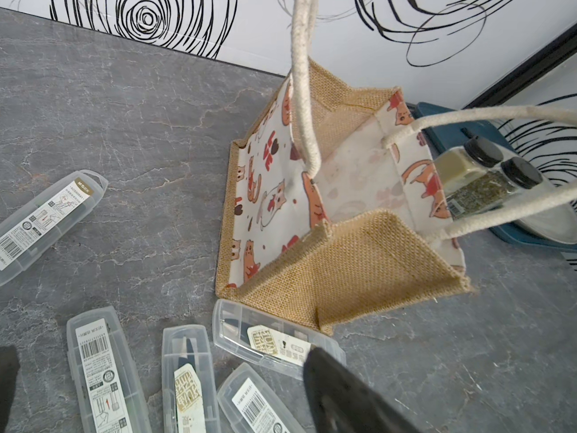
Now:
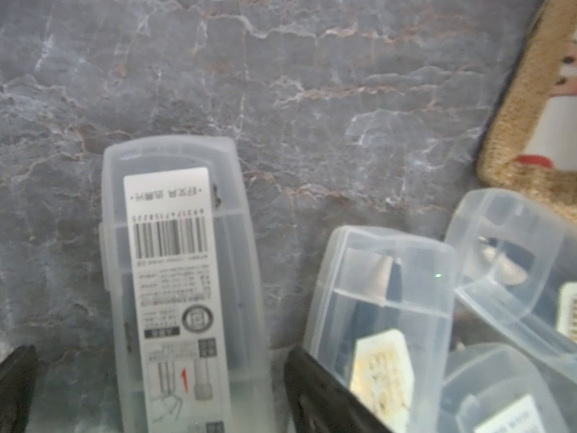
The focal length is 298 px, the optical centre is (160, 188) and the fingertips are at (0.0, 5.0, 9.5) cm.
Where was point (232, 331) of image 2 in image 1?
[122, 377]
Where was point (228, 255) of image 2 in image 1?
[116, 347]
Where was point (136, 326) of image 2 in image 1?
[86, 386]
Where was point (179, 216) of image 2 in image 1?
[96, 338]
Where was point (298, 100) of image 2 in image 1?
[139, 284]
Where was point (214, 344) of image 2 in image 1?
[116, 385]
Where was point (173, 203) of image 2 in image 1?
[93, 334]
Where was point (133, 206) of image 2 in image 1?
[79, 339]
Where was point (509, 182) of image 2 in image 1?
[225, 295]
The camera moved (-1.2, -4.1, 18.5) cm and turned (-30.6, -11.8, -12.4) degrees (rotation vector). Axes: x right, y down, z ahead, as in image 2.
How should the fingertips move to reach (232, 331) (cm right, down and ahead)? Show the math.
Same point in image 1: (122, 377)
Lens distortion: small, but non-square pixels can throw off triangulation
Depth ≈ 8.4 cm
Right of the camera ≈ 2.0 cm
Down from the camera ≈ 3.8 cm
Offset = (right, down, depth) - fingertips = (2.0, 3.8, 8.4) - (0.0, 5.0, 9.5) = (2.0, -1.2, -1.1) cm
Between the fingers? maybe
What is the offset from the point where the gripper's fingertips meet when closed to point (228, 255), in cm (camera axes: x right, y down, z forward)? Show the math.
Same point in image 1: (116, 347)
Lens distortion: small, but non-square pixels can throw off triangulation
Depth ≈ 8.4 cm
Right of the camera = (x - centre x) * depth / focal length = (228 - 160) * 8.4 / 298 = 1.9 cm
Down from the camera = (y - centre y) * depth / focal length = (255 - 188) * 8.4 / 298 = 1.9 cm
Offset = (right, down, depth) - fingertips = (1.9, 1.9, 8.4) - (0.0, 5.0, 9.5) = (1.9, -3.1, -1.1) cm
Between the fingers? no
